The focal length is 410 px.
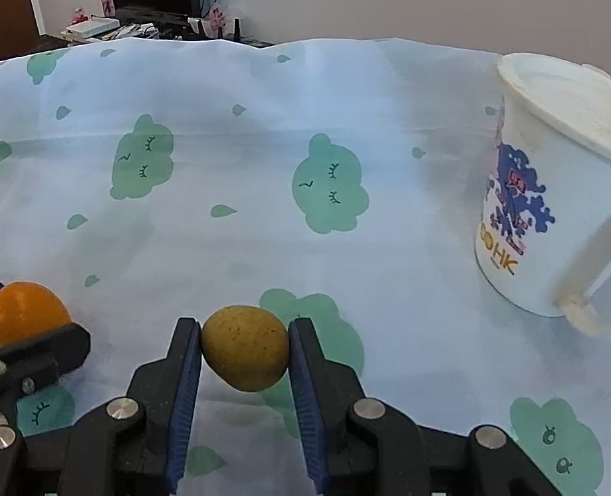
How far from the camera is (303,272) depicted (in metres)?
0.190

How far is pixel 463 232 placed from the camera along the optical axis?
21.3 centimetres

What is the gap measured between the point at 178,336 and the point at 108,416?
0.038 m

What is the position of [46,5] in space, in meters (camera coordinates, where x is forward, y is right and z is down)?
(2.736, -2.332, -2.273)

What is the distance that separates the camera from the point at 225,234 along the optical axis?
0.207m

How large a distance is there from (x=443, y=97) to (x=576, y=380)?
0.182 metres

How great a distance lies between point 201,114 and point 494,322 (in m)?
0.212

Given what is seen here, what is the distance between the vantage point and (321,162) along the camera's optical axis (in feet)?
0.799

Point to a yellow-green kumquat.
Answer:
(246, 348)

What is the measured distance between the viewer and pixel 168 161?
0.247m

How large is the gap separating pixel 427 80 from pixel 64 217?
0.243 metres

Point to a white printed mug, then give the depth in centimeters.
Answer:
(569, 213), 13.2 centimeters

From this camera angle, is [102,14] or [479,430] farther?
[102,14]

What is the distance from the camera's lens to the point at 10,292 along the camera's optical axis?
5.16 inches

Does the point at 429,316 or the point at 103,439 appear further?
the point at 429,316

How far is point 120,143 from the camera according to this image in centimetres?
25.2

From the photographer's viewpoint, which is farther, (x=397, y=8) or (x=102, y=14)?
(x=102, y=14)

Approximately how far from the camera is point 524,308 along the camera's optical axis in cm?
17.5

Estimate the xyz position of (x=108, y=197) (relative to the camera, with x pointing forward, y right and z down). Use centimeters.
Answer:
(22.5, -11.9, -3.0)
